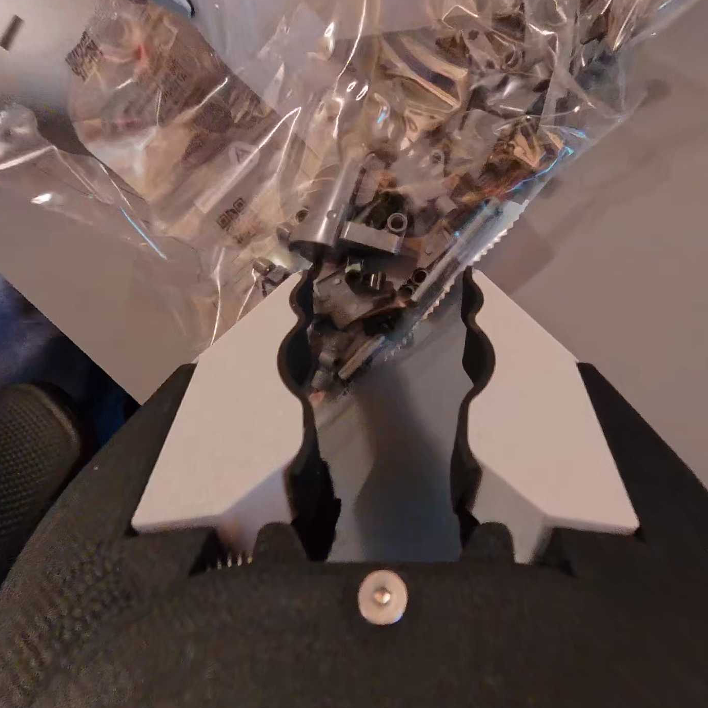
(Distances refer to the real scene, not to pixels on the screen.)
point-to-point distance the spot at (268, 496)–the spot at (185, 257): 16.6 cm
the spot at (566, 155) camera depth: 13.9 cm
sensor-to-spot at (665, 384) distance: 12.6 cm
